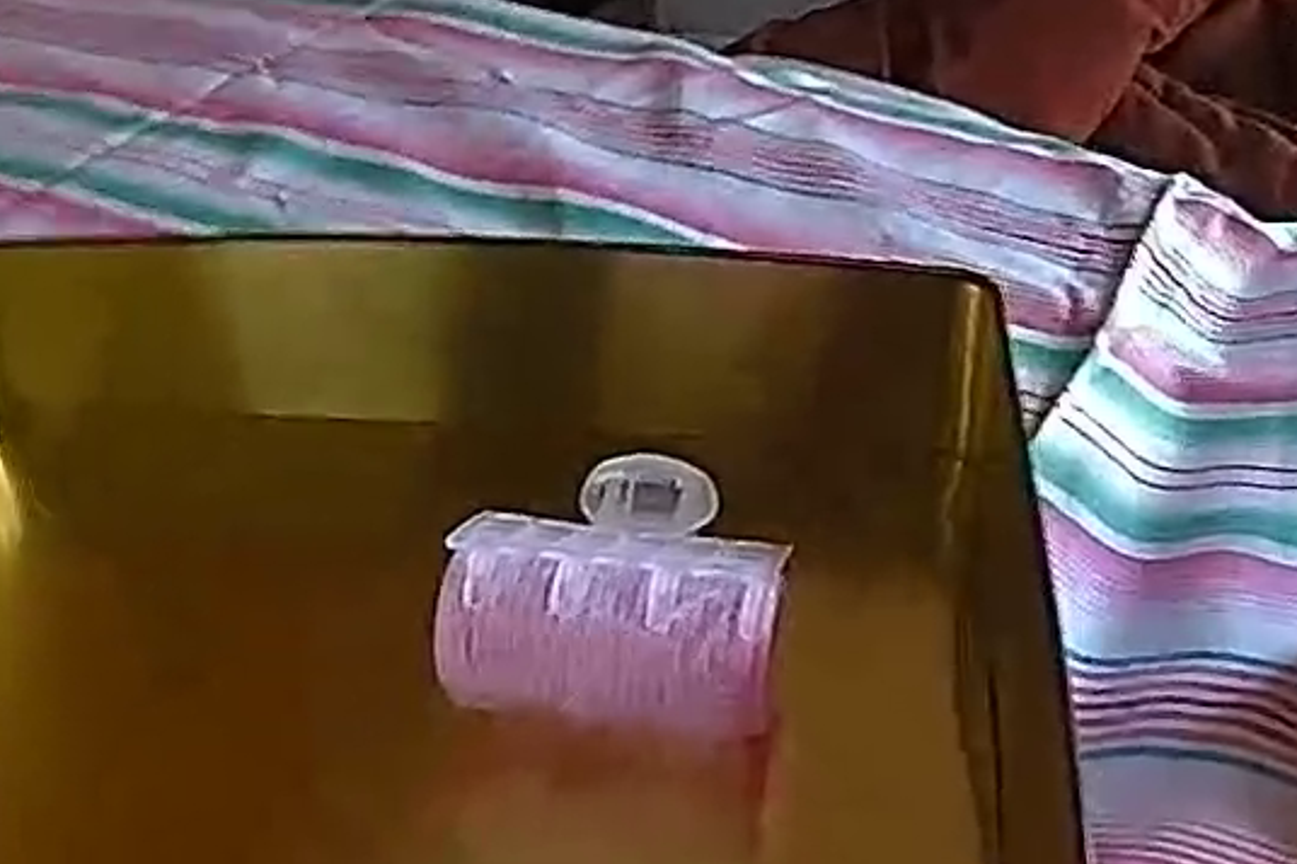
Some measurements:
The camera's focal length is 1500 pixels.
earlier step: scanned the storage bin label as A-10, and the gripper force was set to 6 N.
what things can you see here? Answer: a pink hair roller with a clear clip, a shiny gold tray, a striped cloth and some reddish-brown fabric.
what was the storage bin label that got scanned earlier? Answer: the storage bin label was A-10.
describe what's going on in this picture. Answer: a pink curler with a pale clip on it sits in a shiny gold tray, which is resting on striped cloth with some dark reddish fabric behind.
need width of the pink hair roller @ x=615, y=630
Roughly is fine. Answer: Around 64 mm
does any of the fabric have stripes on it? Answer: yes, there's fabric with pink, green and white stripes.
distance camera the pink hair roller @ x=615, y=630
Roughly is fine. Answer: Around 273 mm
